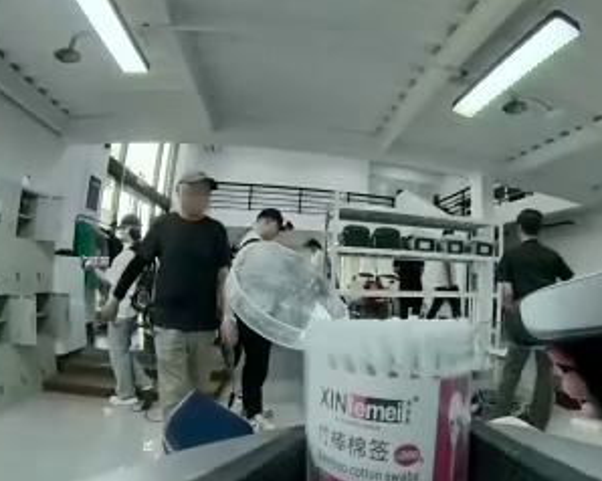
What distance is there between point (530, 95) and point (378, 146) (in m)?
1.833

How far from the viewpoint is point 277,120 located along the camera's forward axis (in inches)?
140.72

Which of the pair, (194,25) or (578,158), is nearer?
(194,25)

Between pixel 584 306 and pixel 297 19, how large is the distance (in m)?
2.525

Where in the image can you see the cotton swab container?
[388, 449]

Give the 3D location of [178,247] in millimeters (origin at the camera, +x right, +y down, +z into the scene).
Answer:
(-669, 29, 1705)

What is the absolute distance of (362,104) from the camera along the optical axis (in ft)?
10.012

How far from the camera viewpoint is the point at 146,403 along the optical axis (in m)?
2.485

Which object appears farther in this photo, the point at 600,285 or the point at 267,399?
the point at 267,399

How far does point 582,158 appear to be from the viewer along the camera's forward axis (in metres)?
2.943

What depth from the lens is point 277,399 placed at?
271.0cm

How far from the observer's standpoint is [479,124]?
9.696ft

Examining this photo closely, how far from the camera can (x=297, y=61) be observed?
2521 mm

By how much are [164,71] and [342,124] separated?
1.925 m

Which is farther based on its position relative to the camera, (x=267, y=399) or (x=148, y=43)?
(x=267, y=399)

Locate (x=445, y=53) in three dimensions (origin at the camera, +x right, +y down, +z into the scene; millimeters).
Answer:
(988, -1450, 1976)

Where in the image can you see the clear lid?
(275, 292)

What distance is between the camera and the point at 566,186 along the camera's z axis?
368.5cm

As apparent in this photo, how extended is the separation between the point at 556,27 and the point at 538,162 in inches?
105.08
